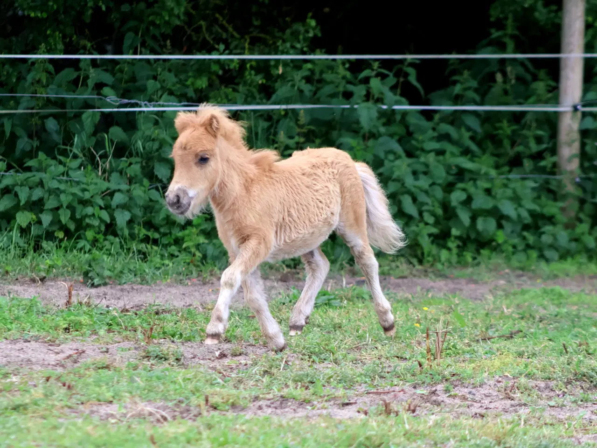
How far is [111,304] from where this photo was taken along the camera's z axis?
41.5 ft

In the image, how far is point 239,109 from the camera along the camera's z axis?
58.7 feet

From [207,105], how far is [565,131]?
9691mm

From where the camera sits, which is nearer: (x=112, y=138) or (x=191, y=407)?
(x=191, y=407)

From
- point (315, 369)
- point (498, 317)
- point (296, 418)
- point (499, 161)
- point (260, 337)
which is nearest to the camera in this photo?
point (296, 418)

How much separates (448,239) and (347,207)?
689 centimetres

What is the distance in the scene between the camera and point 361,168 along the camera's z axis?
13.0m

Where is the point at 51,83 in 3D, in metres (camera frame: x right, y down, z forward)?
(-2.93, -1.66, 16.92)

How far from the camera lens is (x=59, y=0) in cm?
1662

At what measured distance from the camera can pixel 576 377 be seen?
9.61m

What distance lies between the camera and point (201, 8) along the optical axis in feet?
64.4

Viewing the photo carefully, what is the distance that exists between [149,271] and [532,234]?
256 inches

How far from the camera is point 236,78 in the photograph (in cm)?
1989

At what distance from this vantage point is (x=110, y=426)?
6816 mm

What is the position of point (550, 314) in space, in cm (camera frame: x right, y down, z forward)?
(241, 87, 1365)

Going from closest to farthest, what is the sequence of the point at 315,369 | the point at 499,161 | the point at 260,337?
the point at 315,369, the point at 260,337, the point at 499,161

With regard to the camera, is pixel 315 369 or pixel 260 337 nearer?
pixel 315 369

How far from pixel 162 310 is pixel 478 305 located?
3.63 m

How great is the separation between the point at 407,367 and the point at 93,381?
2.44 m

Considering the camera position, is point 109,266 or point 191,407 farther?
point 109,266

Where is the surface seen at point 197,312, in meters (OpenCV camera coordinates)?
(-0.88, 0.77, 12.44)

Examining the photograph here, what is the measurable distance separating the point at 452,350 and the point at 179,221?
628 cm

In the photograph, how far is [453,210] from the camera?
62.4 ft
